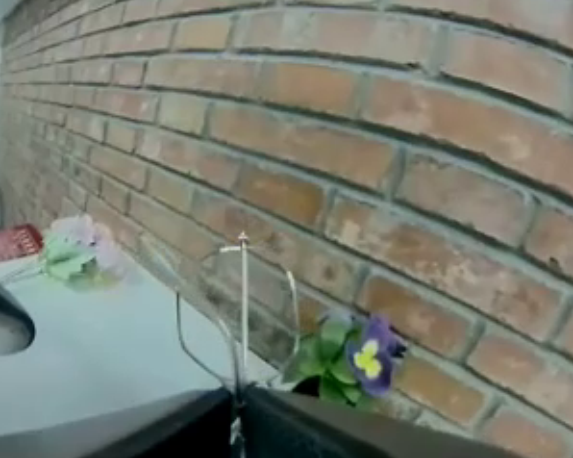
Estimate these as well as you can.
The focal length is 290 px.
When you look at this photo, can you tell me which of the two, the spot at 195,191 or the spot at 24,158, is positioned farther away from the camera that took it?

the spot at 24,158

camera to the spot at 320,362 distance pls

~24.1 centimetres

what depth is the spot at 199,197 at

~39.0 centimetres

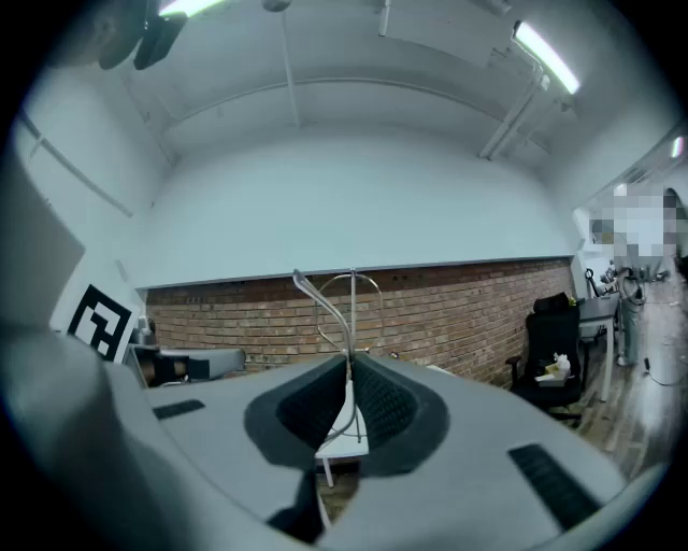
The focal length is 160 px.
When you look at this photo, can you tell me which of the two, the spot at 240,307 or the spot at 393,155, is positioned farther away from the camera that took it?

the spot at 393,155

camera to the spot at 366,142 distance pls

~130.6 centimetres

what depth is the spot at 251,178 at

~111.8 centimetres

